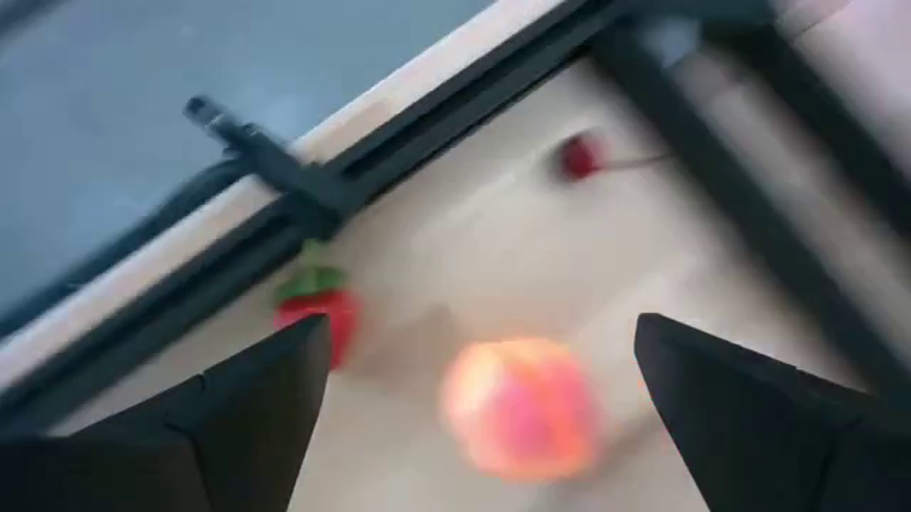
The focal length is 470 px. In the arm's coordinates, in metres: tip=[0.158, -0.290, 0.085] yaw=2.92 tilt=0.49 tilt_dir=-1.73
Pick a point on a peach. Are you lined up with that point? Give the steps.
Peach: pixel (520, 406)
Spot straight below the gripper: (485, 325)
Gap right in the picture: about 0.010 m
Gap up in the picture: about -0.025 m
Picture right, in the arm's axes = (cos(yaw), sin(yaw)) = (cos(2.92), sin(2.92)) = (-0.976, 0.220)
Picture up, in the arm's axes = (-sin(yaw), cos(yaw)) = (-0.220, -0.976)
Move = gap right * picture right + gap up * picture up = 0.010 * (-0.976, 0.220) + (-0.025) * (-0.220, -0.976) = (-0.004, 0.027) m
Target = tip + move = (0.158, -0.290) + (-0.004, 0.027) = (0.154, -0.263) m
Distance to move = sqrt((-0.004)^2 + 0.027^2) = 0.027 m
Lined up (within 0.02 m)? 0.027 >= 0.02, so no
